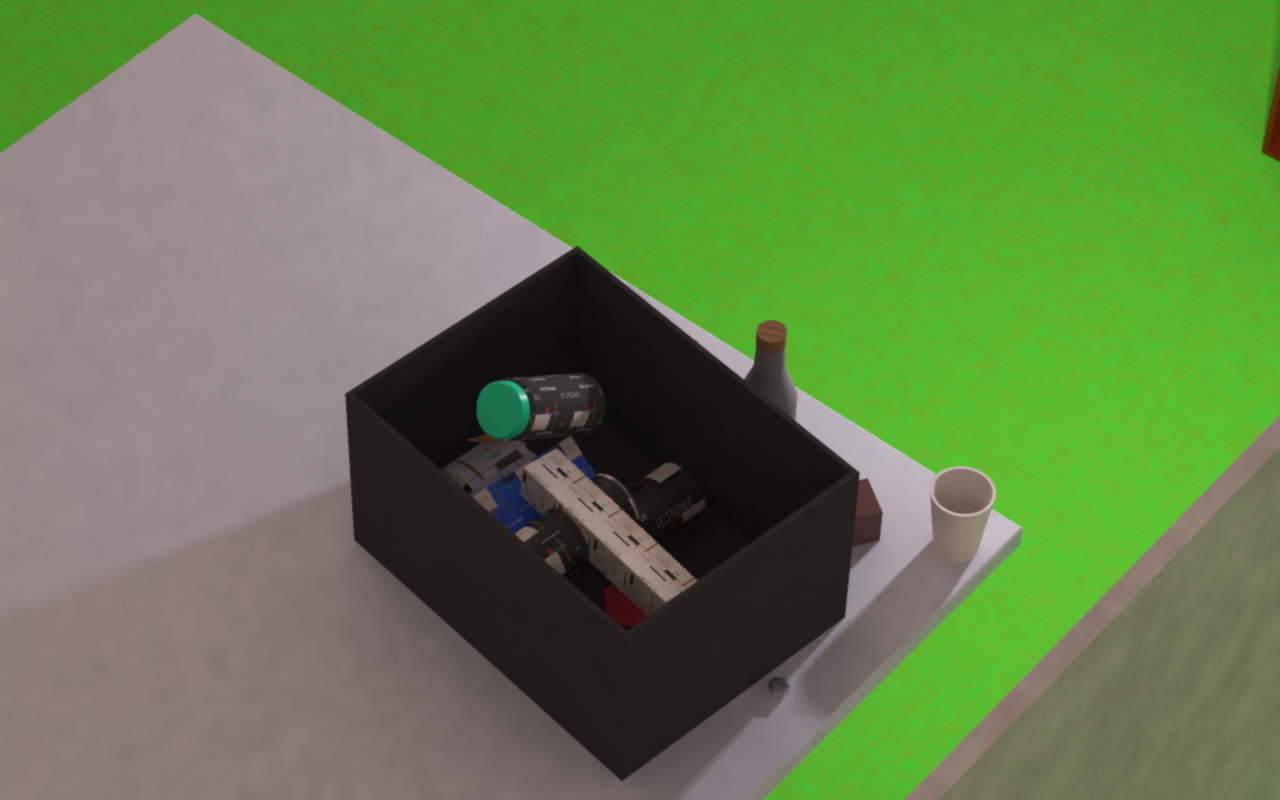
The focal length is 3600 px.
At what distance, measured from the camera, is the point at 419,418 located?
11.691ft

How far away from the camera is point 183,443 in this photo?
3.701 m

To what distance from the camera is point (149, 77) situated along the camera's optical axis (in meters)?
4.066

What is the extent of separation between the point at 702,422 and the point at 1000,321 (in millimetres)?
1454

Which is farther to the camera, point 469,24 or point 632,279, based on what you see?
point 469,24

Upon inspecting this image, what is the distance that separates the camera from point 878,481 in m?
3.686

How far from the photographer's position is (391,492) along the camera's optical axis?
11.456ft

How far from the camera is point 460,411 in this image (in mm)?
3610

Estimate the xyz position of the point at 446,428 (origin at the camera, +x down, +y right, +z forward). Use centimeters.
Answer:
(2.9, -19.4, 361.0)

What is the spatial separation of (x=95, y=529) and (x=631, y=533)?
0.587 m

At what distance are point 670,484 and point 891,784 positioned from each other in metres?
0.967

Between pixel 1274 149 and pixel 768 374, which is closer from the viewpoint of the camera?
pixel 768 374

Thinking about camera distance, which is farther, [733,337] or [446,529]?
[733,337]

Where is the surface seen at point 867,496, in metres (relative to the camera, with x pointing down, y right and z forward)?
(0.097, 0.229, 3.614)

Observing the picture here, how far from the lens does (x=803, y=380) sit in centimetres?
487.3

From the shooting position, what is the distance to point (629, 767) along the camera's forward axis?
3422mm

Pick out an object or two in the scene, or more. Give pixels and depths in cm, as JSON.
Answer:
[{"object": "nut", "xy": [780, 683], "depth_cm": 350.4}, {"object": "jar", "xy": [541, 407], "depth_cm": 342.2}]

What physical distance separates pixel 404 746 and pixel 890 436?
4.912 feet
